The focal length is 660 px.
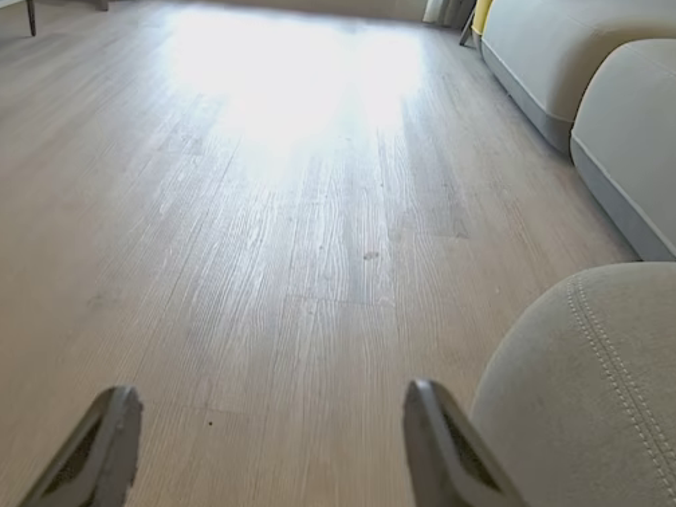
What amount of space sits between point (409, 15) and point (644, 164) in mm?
2617

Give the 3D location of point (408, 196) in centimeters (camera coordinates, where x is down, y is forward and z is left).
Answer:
(-12.3, 149.5, -15.1)

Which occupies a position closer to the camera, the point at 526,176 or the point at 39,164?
the point at 39,164

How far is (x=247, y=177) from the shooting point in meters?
1.504

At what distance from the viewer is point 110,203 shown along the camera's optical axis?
4.300ft

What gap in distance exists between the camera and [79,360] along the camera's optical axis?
0.869 metres

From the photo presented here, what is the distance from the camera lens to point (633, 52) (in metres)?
1.461

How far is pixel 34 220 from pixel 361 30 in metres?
2.349

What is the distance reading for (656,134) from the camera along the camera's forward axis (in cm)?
124.5

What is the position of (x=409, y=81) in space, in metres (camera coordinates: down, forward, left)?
(-0.613, 2.457, -0.250)

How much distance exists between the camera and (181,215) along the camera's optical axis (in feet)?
4.270

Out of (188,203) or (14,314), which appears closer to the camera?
(14,314)

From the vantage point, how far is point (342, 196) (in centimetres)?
145.9

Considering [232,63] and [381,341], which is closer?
[381,341]

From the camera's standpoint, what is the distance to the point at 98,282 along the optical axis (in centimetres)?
104.8

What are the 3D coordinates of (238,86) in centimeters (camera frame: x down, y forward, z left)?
(-54.4, 218.2, 33.0)

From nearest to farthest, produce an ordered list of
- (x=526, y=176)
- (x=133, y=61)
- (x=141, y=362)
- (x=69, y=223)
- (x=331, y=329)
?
(x=141, y=362) → (x=331, y=329) → (x=69, y=223) → (x=526, y=176) → (x=133, y=61)

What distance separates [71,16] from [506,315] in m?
2.614

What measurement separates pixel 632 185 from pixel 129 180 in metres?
1.004

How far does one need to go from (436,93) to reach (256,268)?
138.0cm

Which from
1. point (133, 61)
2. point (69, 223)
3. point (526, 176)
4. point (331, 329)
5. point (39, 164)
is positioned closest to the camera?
point (331, 329)

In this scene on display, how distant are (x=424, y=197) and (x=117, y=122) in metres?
0.850

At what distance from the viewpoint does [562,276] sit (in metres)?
1.247
